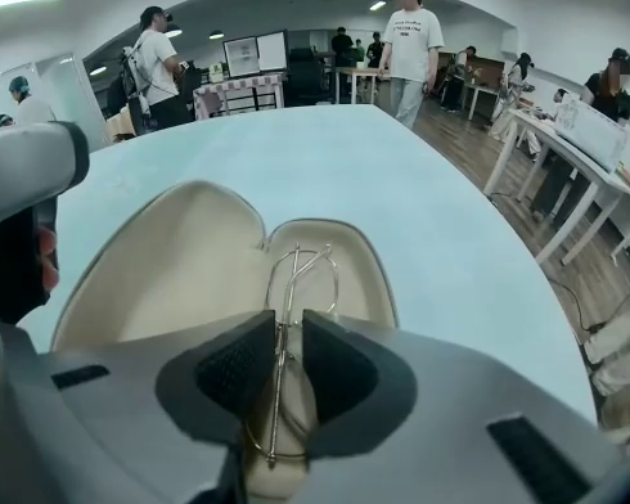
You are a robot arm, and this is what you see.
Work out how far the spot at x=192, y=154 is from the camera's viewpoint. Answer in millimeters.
Somewhere near 293 mm.

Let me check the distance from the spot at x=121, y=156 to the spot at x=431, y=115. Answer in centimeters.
I get 430.8 cm.

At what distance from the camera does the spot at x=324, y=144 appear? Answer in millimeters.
Looks like 298 mm.

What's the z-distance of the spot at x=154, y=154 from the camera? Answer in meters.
Roughly 0.308 m from the viewpoint.

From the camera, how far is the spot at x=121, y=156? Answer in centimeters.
The camera is 33.3 cm from the spot at x=121, y=156.

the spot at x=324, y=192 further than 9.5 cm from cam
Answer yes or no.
yes

